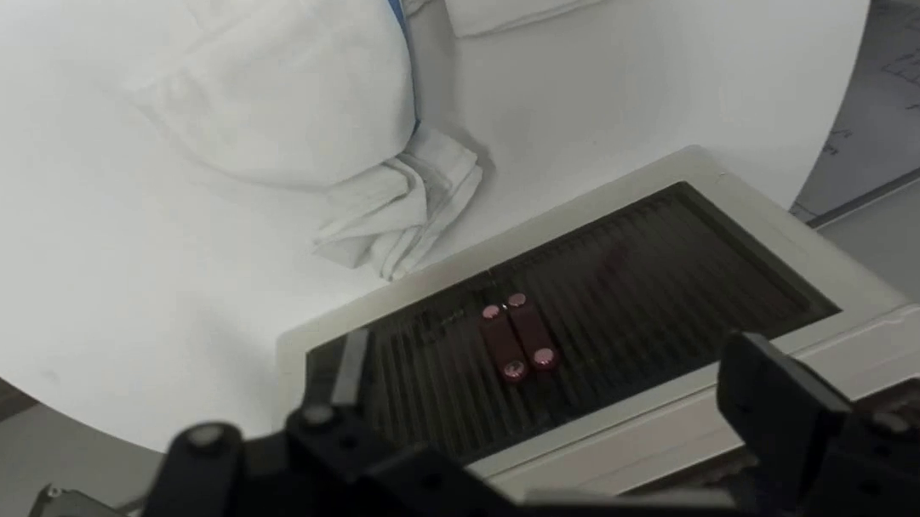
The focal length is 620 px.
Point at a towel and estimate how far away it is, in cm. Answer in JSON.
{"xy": [282, 102], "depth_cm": 53.2}
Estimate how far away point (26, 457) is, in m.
1.376
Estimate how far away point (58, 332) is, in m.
0.627
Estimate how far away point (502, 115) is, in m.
0.563
